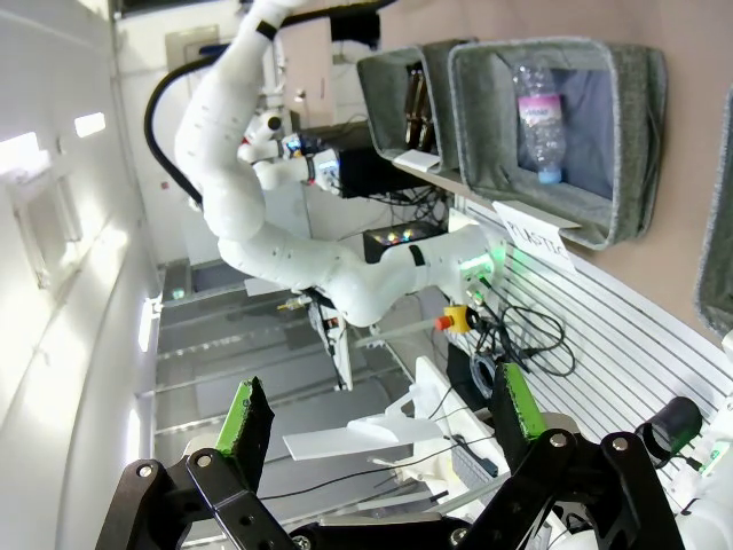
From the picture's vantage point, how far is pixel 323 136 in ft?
6.978

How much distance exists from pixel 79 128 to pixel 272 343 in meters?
3.192

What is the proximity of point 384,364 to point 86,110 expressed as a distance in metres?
4.397

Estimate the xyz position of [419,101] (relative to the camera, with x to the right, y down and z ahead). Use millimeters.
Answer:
(107, -367, 786)

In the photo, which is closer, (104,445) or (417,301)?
(104,445)

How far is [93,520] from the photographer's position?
177.7 cm

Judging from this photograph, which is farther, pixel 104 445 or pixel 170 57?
pixel 170 57

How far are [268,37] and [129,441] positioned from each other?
3318 millimetres

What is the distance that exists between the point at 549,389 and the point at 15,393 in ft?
7.769

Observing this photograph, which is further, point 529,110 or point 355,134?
point 355,134

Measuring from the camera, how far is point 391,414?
1219mm

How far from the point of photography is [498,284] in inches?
38.31

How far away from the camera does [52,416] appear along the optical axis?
1827 mm

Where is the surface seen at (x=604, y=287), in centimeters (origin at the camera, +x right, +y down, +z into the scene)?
(42.2, 0.8, 66.0)

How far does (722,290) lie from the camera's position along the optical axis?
29.8 centimetres

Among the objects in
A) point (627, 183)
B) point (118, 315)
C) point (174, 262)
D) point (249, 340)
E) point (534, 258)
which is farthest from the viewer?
point (174, 262)

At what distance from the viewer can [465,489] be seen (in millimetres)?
1097

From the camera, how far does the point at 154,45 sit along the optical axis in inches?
186.81

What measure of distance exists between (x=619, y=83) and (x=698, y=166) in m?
0.131

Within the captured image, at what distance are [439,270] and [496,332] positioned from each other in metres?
0.236

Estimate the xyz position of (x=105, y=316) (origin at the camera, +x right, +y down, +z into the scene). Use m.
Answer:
(-2.399, 0.313, 3.304)

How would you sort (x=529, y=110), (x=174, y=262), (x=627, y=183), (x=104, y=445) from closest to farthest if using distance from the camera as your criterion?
(x=627, y=183) → (x=529, y=110) → (x=104, y=445) → (x=174, y=262)

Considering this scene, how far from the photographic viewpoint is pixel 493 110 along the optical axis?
0.572 m
